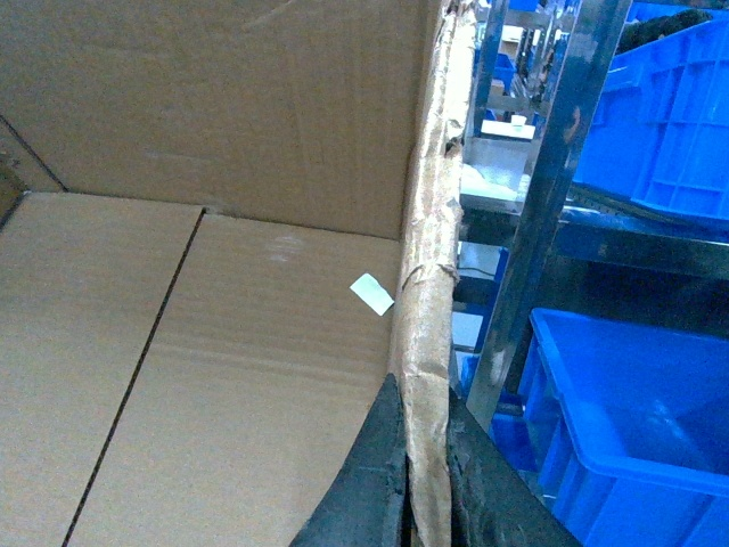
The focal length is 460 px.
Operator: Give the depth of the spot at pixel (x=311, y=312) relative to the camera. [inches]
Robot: 11.7 inches
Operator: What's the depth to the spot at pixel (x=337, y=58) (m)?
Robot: 0.218 meters
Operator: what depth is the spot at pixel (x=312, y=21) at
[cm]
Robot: 20.6 centimeters
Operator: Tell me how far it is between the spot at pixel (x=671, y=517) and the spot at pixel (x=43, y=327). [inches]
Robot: 24.5 inches
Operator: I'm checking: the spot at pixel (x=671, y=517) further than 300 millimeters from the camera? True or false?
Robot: true
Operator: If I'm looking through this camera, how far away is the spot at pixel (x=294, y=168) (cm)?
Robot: 28.1 centimeters
